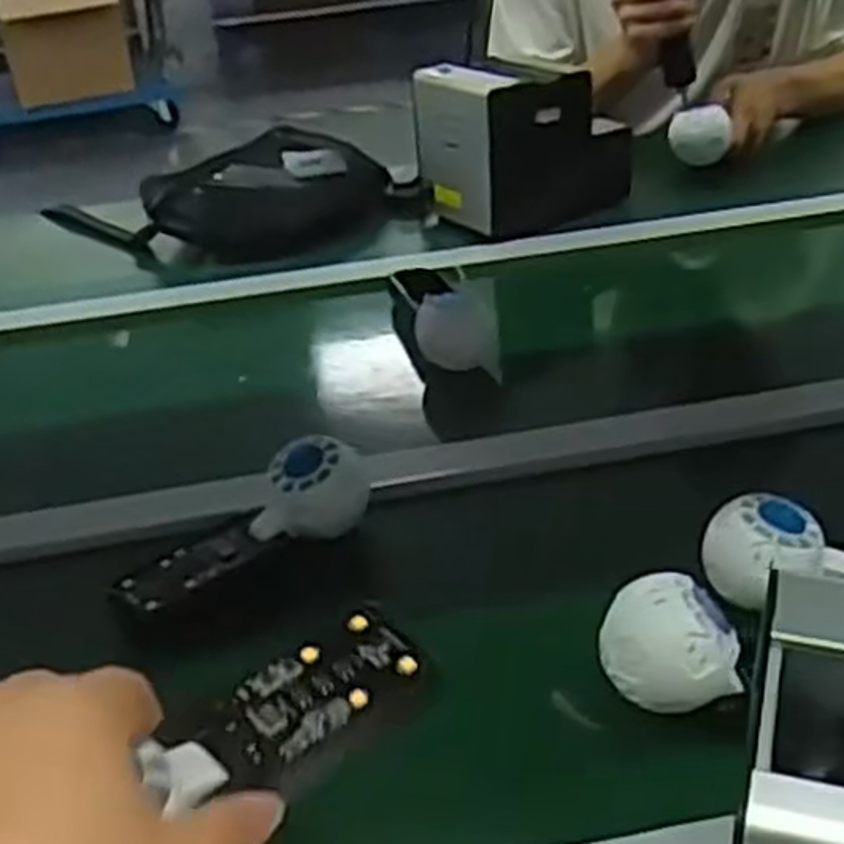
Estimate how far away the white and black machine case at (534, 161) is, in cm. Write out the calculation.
Edges: (415, 150), (631, 150)
Real size ≈ 21.8 cm
Size in pixels = 631 − 415 = 216 px
Focal length ≈ 1120 px
Depth = focal length × real size / size in pixels = 1120 × 21.8 / 216 = 113.0 cm
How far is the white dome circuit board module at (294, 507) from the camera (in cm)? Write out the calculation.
Edges: (136, 624), (356, 449)
Real size ≈ 17.0 cm
Size in pixels = √((356 − 136)² + (624 − 449)²) = 281 px
Depth = focal length × real size / size in pixels = 1120 × 17.0 / 281 = 67.8 cm
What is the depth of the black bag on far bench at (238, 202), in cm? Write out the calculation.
Edges: (42, 214), (392, 180)
Real size ≈ 37.0 cm
Size in pixels = √((392 − 42)² + (214 − 180)²) = 352 px
Depth = focal length × real size / size in pixels = 1120 × 37.0 / 352 = 117.7 cm
